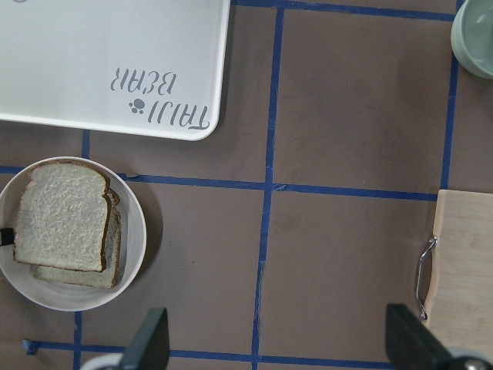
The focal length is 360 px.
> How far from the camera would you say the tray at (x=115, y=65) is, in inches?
18.2 in
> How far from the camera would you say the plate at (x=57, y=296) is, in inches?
18.4 in
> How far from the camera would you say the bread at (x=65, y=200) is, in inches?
17.0 in
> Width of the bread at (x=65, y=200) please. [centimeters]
10.5 cm
